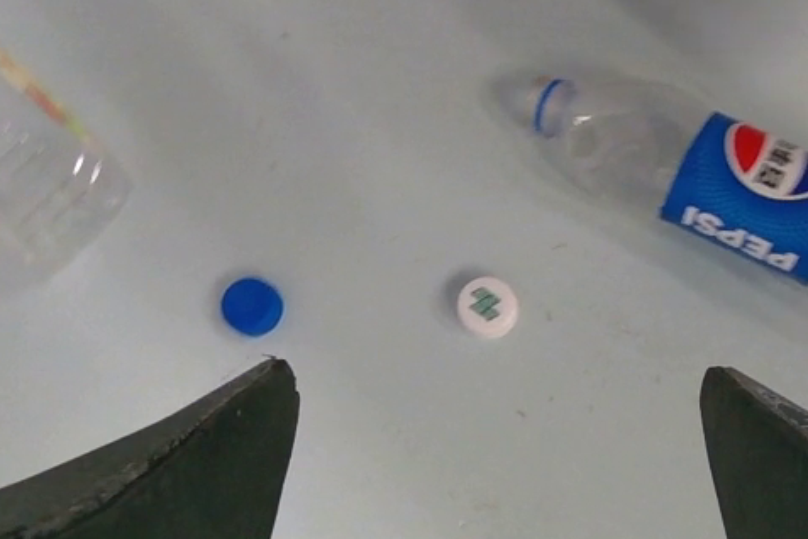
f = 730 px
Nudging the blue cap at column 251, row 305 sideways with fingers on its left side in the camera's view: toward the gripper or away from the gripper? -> toward the gripper
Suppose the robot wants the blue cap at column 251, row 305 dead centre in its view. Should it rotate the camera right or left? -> left
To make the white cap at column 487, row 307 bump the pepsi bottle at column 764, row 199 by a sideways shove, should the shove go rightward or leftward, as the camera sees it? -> rightward
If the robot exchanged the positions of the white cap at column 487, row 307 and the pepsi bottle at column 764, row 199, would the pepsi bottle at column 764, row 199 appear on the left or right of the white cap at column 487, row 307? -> left
